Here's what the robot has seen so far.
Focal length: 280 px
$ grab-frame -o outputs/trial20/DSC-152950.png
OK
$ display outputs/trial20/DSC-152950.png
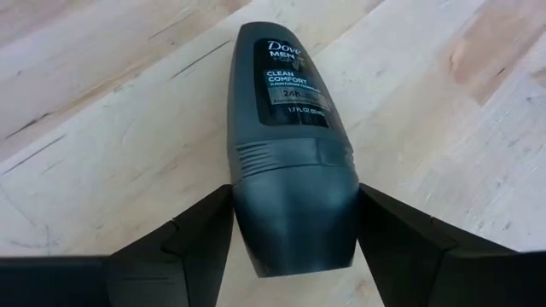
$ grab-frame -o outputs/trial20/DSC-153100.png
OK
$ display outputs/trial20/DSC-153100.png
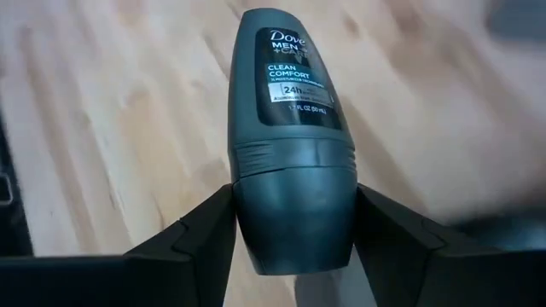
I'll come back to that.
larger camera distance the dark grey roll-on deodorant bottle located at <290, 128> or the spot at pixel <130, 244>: the spot at pixel <130, 244>
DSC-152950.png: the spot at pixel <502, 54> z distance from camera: 17.7 centimetres
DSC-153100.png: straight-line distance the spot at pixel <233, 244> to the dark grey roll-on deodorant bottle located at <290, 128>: 4.4 centimetres
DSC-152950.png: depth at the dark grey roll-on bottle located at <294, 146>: 8.8 centimetres
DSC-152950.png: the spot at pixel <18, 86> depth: 11.9 centimetres
